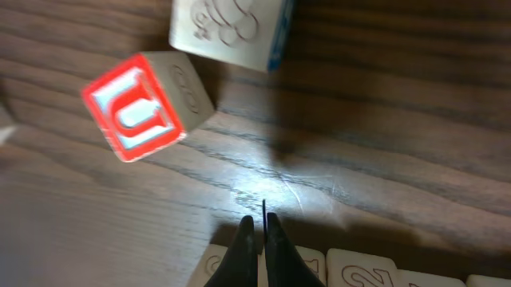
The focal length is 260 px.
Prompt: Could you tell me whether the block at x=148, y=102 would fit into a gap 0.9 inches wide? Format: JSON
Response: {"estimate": false}

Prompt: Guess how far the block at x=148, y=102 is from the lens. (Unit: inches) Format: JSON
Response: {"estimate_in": 3.3}

